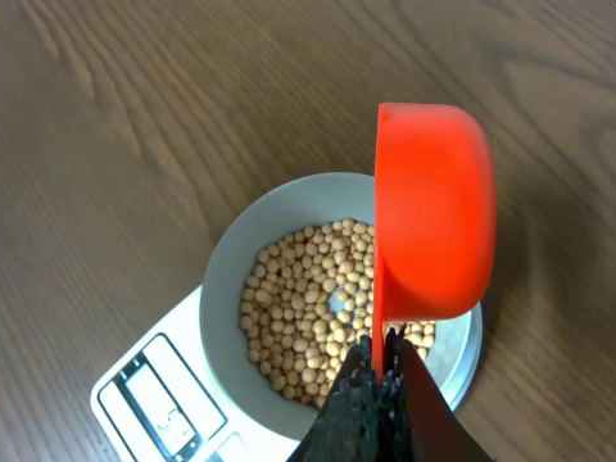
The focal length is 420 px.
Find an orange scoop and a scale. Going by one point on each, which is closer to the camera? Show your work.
Orange scoop: pixel (434, 241), depth ~ 9.3 cm
Scale: pixel (170, 416), depth ~ 23.3 cm
Comparison: 9.3 < 23.3
Closer: orange scoop
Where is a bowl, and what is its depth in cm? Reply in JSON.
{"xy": [324, 198], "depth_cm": 21.1}
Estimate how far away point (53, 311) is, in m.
0.278
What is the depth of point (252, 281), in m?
0.212
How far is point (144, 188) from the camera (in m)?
0.302
